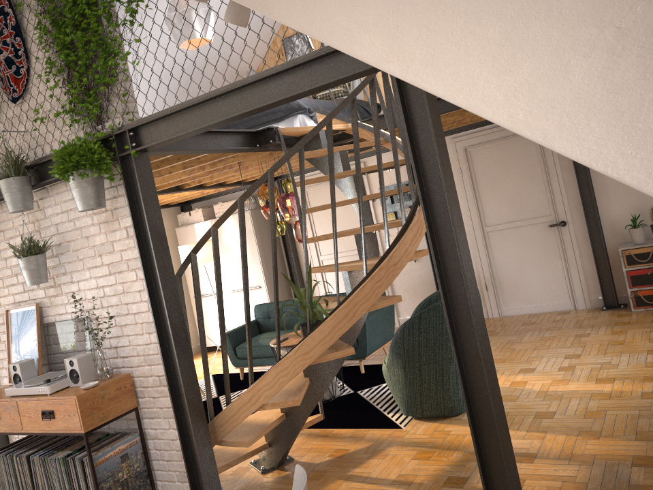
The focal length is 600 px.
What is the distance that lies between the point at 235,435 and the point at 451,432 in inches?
60.7

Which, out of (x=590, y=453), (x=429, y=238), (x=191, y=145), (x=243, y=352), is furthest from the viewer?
(x=243, y=352)

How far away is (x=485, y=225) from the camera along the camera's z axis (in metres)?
7.52

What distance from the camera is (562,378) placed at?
500cm

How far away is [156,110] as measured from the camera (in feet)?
25.6

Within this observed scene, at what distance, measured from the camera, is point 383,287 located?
380 centimetres

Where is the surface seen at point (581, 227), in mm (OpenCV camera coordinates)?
(2942, -206, 6989)

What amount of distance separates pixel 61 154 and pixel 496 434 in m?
2.91

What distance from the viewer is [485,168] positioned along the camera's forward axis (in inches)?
292

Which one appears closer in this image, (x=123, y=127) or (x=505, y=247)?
(x=123, y=127)

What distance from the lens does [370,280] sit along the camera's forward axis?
3767mm

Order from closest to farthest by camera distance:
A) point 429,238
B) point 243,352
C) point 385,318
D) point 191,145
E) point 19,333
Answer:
point 429,238 < point 191,145 < point 19,333 < point 385,318 < point 243,352

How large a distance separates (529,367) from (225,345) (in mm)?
2936

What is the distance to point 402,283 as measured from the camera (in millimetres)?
8231

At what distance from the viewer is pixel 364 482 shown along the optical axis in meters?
3.92

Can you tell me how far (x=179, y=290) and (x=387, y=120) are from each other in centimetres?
227

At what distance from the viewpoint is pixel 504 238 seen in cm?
744

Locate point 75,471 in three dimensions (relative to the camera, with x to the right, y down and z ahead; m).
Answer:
(-1.58, 1.43, 3.85)

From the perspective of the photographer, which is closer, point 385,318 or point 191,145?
point 191,145

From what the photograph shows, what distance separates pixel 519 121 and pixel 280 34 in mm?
8274

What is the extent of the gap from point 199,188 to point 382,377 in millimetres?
3195

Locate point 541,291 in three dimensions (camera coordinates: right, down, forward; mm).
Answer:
(2585, 553, 7322)

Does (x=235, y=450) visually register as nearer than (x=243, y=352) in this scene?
Yes
